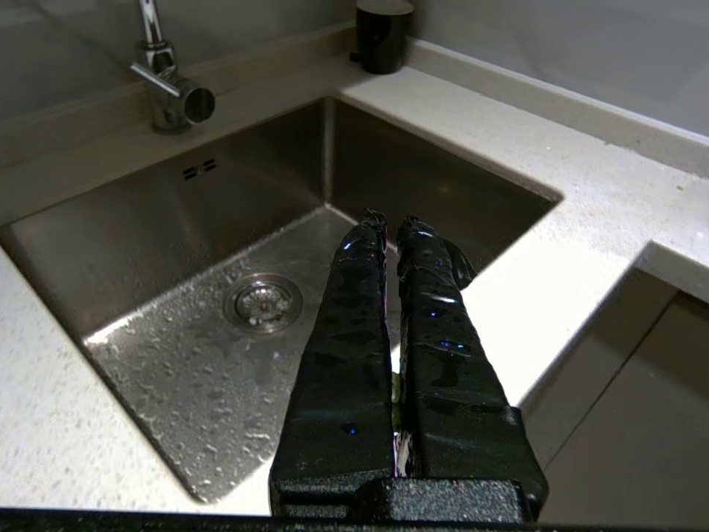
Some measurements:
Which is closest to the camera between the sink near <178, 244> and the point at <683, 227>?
The point at <683, 227>.
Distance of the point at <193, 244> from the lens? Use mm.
Approximately 689 millimetres.
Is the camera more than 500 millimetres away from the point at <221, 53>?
Yes.
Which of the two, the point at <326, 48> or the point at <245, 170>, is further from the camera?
The point at <326, 48>.
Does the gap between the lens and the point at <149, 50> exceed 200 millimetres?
Yes.
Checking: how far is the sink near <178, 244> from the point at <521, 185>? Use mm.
Approximately 464 millimetres.
